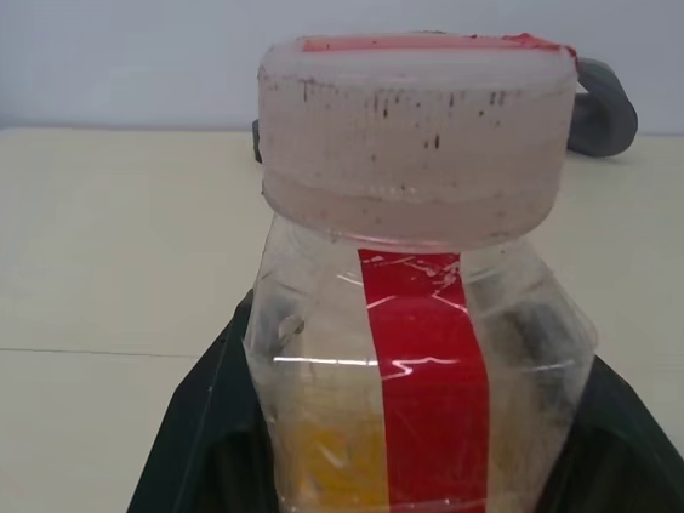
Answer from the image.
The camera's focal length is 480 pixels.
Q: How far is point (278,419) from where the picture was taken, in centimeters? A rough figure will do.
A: Approximately 6 centimeters.
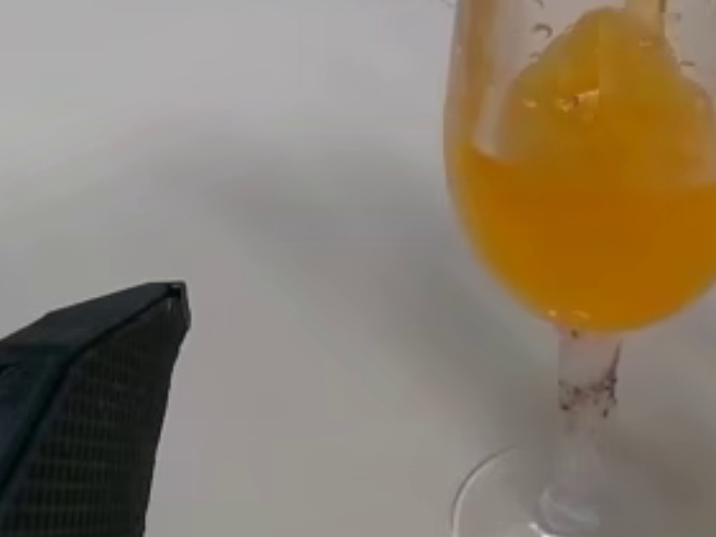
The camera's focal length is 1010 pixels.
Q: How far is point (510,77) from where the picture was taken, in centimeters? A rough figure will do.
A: Approximately 19 centimeters.
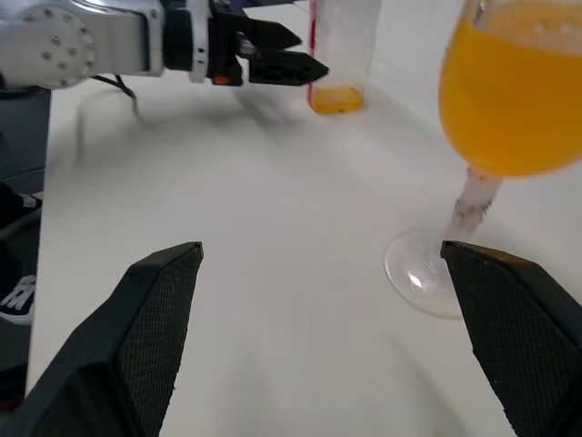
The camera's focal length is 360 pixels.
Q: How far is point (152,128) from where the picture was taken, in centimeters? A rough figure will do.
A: Approximately 34 centimeters.
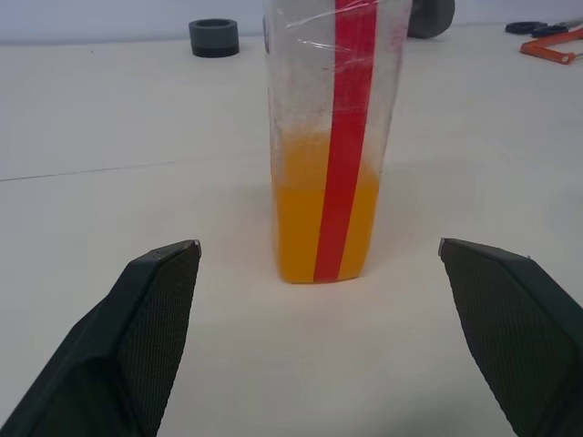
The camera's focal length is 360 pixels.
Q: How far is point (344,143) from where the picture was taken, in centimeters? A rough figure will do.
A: Approximately 13 centimeters.
